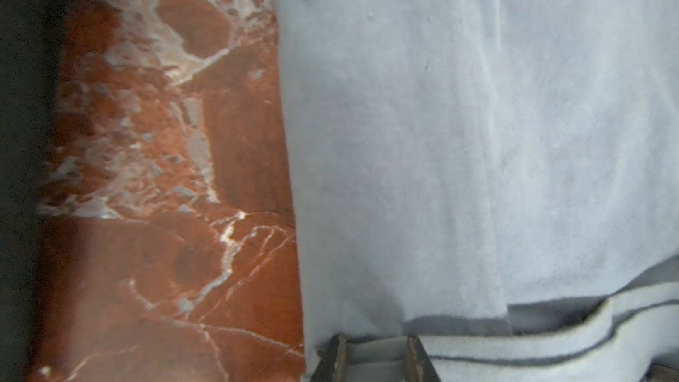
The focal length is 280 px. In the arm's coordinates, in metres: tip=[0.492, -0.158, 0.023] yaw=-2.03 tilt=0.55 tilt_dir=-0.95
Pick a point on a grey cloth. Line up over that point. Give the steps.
Grey cloth: at (510, 90)
Going straight down, the gripper lands at: (372, 355)
Gap right in the picture ≈ 0.049 m
Gap up in the picture ≈ 0.086 m
Picture right, in the arm's axes = (cos(yaw), sin(yaw)) = (cos(-2.03), sin(-2.03)) = (-0.443, -0.896)
Picture up, in the arm's axes = (-sin(yaw), cos(yaw)) = (0.896, -0.443)
Move = gap right * picture right + gap up * picture up = 0.049 * (-0.443, -0.896) + 0.086 * (0.896, -0.443) = (0.055, -0.082) m
Goal = tip + move = (0.492, -0.158) + (0.055, -0.082) = (0.547, -0.240) m
Length of the move = sqrt(0.055^2 + (-0.082)^2) = 0.099 m
Lined up before moving (within 0.02 m)? 0.099 >= 0.02, so no
